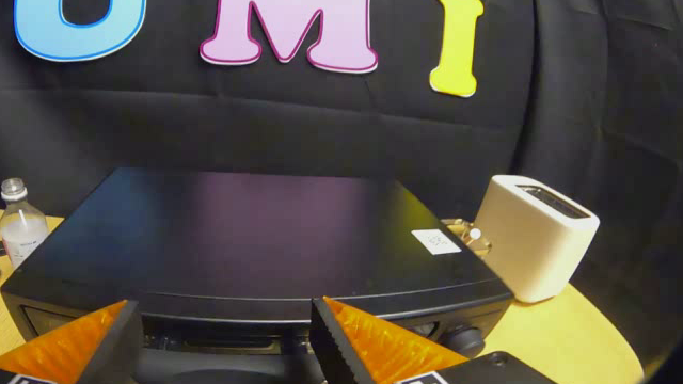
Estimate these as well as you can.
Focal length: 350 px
please estimate depth for the control knob seen at (463,340)
Report lengths in inches.
8.2in.
Which one is closer to the lens, the spot at pixel (4,377) or the black toaster oven seen at (247,236), in this image?
The spot at pixel (4,377).
Estimate the true distance between the black toaster oven seen at (247,236) and the control knob seen at (463,340). Report lengths in inches.
6.8in.
The spot at pixel (379,256) or the spot at pixel (189,313), farther from camera?
The spot at pixel (379,256).
